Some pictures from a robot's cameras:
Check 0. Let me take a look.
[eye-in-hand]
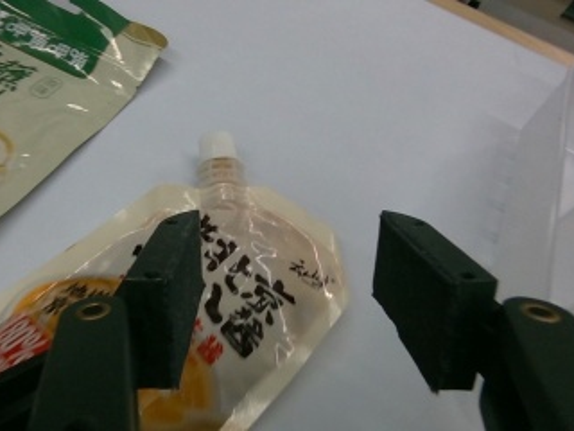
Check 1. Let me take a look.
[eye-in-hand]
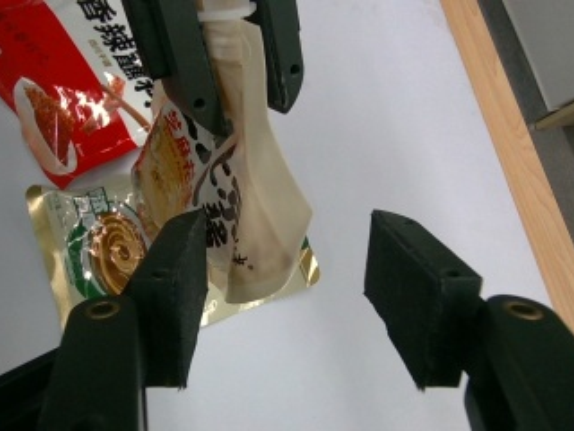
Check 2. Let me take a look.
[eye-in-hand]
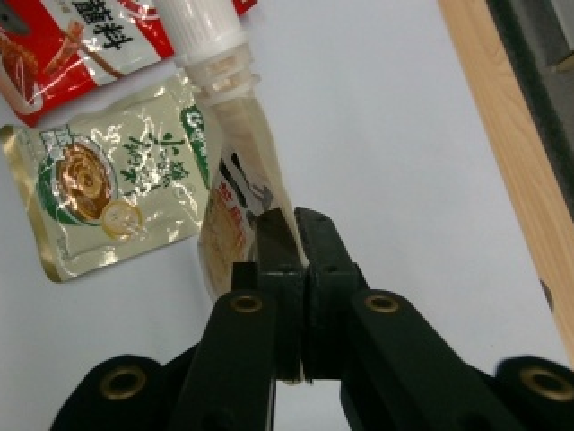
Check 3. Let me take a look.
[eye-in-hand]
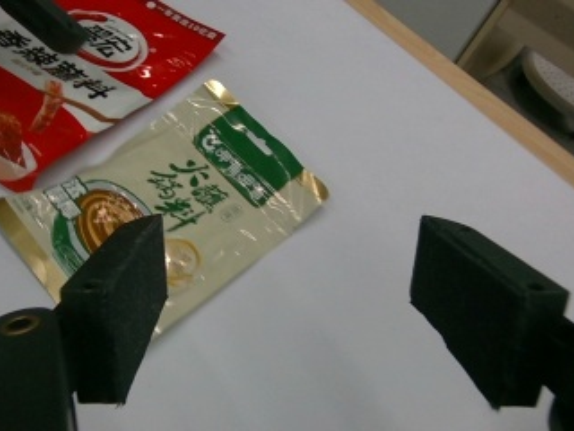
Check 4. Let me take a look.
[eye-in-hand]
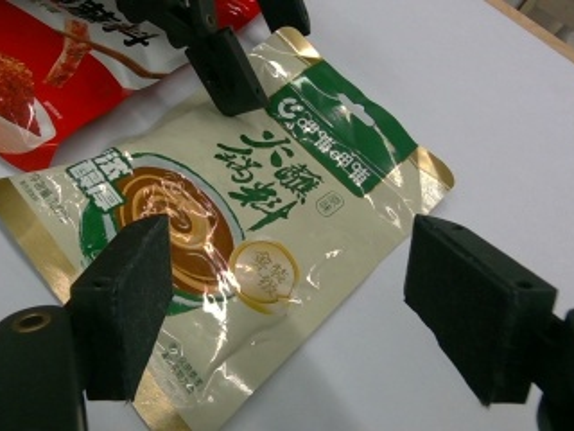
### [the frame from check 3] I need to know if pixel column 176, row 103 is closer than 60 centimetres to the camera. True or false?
true

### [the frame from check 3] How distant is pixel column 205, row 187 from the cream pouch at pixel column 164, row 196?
2.9 centimetres

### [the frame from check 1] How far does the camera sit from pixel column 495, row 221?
39.0 centimetres

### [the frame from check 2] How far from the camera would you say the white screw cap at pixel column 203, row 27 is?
8.7 centimetres

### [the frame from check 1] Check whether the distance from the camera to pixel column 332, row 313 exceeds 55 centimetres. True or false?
false

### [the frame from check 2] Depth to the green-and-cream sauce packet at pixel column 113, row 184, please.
27.9 centimetres

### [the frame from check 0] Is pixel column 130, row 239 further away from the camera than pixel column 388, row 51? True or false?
false

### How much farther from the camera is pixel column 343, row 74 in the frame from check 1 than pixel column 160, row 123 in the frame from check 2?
7.1 centimetres

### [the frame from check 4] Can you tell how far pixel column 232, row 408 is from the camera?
12.6 centimetres

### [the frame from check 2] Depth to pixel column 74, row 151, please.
27.6 centimetres

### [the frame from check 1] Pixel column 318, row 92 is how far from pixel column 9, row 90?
24.6 centimetres

